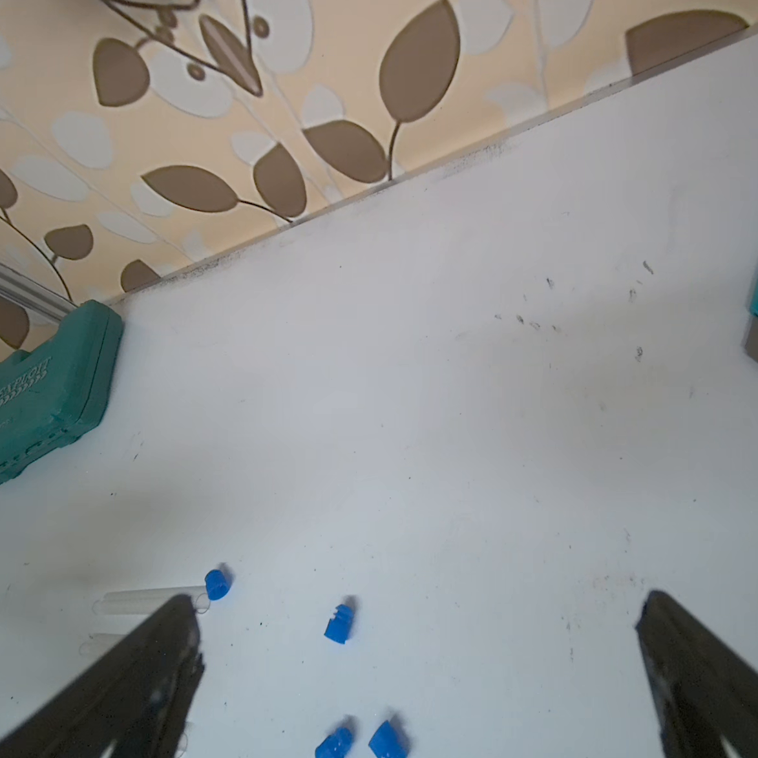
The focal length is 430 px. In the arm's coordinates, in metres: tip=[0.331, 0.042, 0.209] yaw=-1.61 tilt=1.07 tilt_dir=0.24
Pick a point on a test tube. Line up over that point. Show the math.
Test tube: at (137, 601)
Where the gripper would land: (566, 644)
Gap right in the picture ~ -0.393 m
Gap up in the picture ~ 0.033 m
Picture right, in the arm's axes = (cos(yaw), sin(yaw)) = (cos(-1.61), sin(-1.61)) = (-0.039, -0.999)
Picture up, in the arm's axes = (-sin(yaw), cos(yaw)) = (0.999, -0.039)
Move = gap right * picture right + gap up * picture up = -0.393 * (-0.039, -0.999) + 0.033 * (0.999, -0.039) = (0.048, 0.391) m
Target = tip + move = (0.331, 0.042) + (0.048, 0.391) = (0.379, 0.433) m
Length of the move = sqrt(0.048**2 + 0.391**2) = 0.394 m
Already lined up (within 0.02 m)? 0.394 >= 0.02, so no
